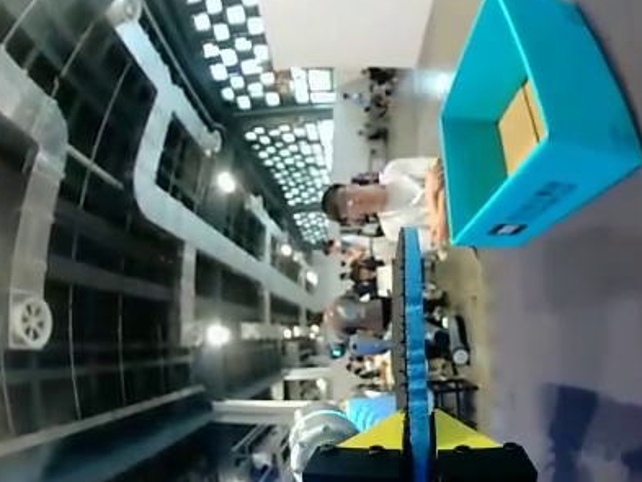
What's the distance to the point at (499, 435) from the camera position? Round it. In camera coordinates, the point at (499, 435) has a depth of 25in.
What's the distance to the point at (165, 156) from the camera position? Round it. In camera coordinates, the point at (165, 156) has a depth of 228in.
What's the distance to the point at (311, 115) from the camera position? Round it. In camera coordinates, the point at (311, 115) has a depth of 288in.
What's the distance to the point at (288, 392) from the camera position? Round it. In camera coordinates, the point at (288, 392) has a depth of 295in.
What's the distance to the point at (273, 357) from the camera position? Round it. In camera coordinates, the point at (273, 357) has a depth of 302in.
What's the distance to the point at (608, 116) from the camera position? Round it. In camera coordinates, the point at (608, 116) has a depth of 10in.
